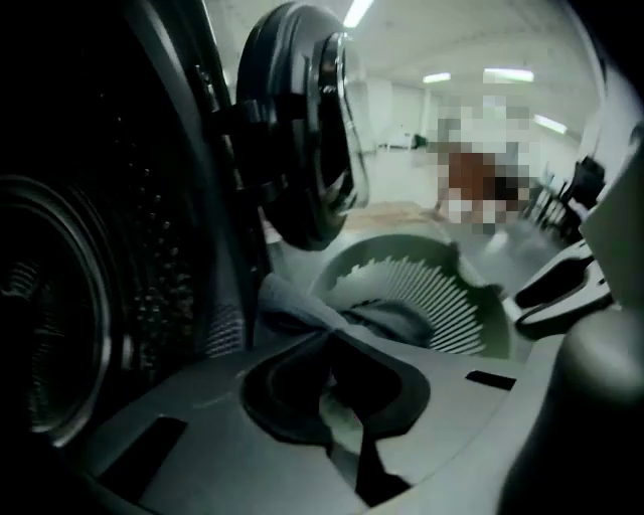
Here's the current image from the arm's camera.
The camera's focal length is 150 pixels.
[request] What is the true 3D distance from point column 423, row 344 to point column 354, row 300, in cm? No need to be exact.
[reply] 21 centimeters.
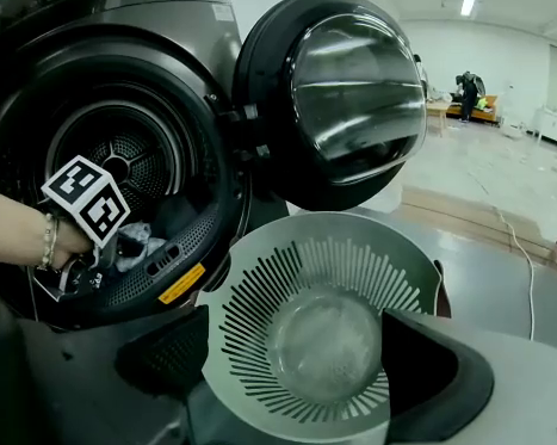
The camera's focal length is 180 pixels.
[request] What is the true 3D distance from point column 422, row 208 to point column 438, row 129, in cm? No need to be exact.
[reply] 294 centimeters.
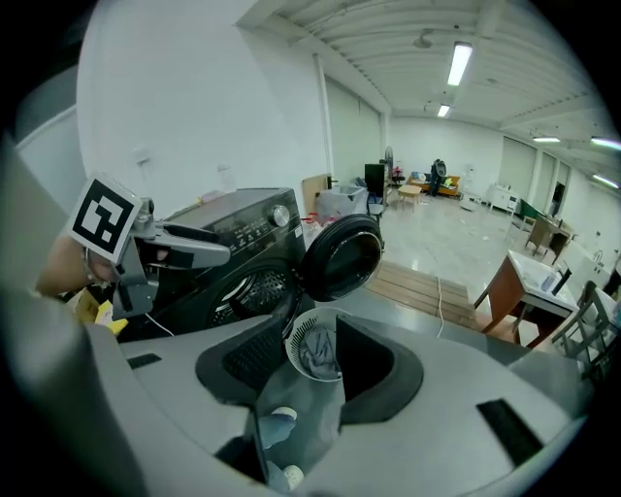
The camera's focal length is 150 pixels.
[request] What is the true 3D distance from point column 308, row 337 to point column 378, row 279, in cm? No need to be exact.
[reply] 91 centimeters.
